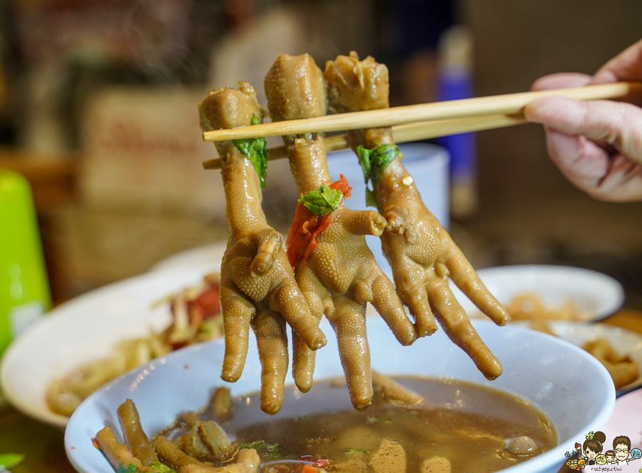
<question>Which one's further back, the wooden chopstick located at (405, 133) or the green herb garnish located at (255, 152)?</question>
<answer>the wooden chopstick</answer>
<question>closest to cam between pixel (11, 187) and the red chili pepper located at (309, 227)?</question>
<answer>the red chili pepper located at (309, 227)</answer>
<question>Distance between the food on plate located at (336, 242) and the green herb garnish located at (255, 152) please
Measure in inches.</question>
<answer>1.8 inches</answer>
<question>What distance separates the food on plate located at (336, 242) from the camera? Measure in inches.</question>
<answer>11.6 inches</answer>
